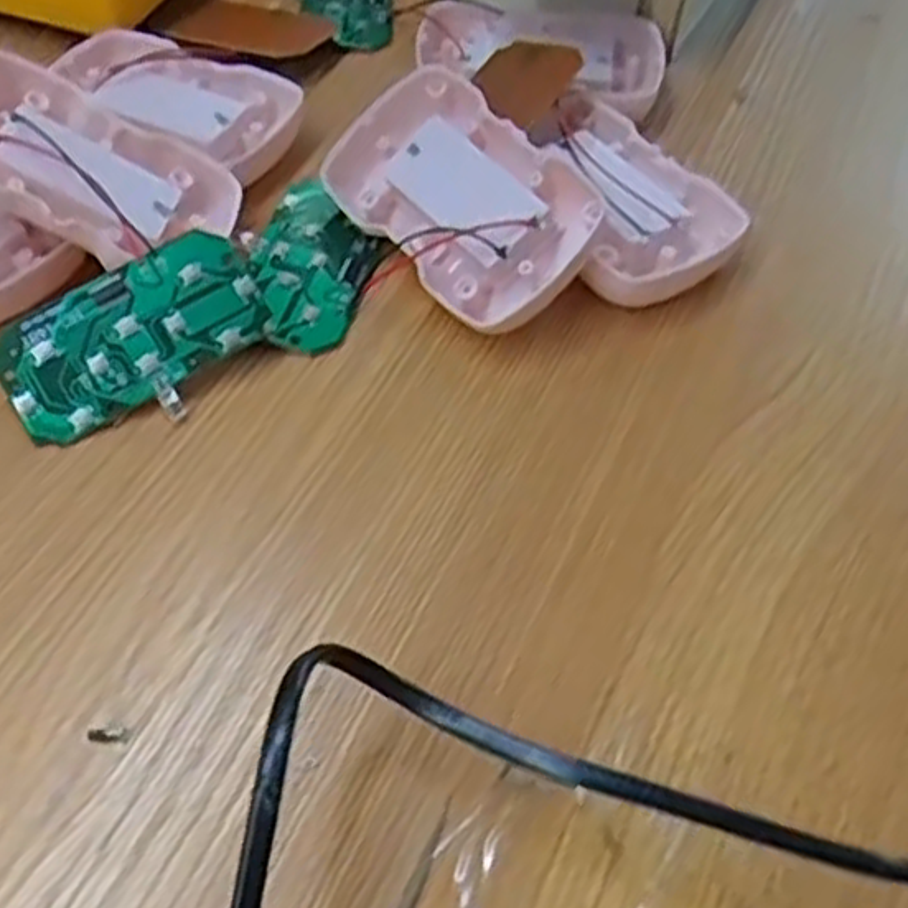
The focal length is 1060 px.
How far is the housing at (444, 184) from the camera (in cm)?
32.5
